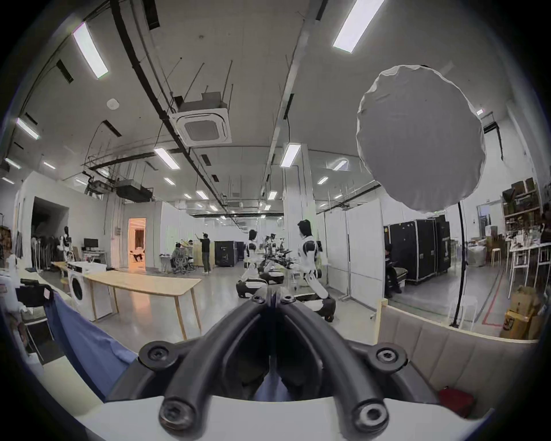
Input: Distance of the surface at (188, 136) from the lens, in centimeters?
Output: Roughly 258.7 centimeters
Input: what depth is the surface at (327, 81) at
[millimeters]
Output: Roughly 3078 millimeters
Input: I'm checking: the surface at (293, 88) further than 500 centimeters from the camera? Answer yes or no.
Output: No
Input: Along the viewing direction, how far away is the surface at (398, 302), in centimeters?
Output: Roughly 210.8 centimeters
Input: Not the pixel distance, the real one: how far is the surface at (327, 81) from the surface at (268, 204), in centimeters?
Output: Roughly 625.5 centimeters
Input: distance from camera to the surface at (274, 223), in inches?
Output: Roughly 327.3 inches
